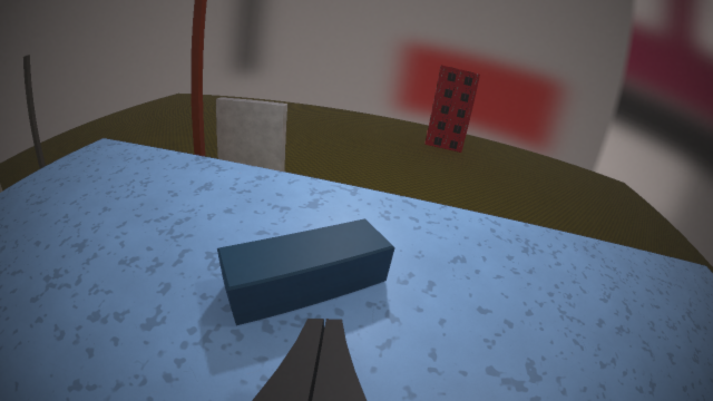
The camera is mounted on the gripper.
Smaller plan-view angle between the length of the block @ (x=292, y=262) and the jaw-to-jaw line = 29°
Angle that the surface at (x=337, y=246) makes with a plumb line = 90°
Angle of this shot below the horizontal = 29°
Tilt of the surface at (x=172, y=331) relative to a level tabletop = 0°
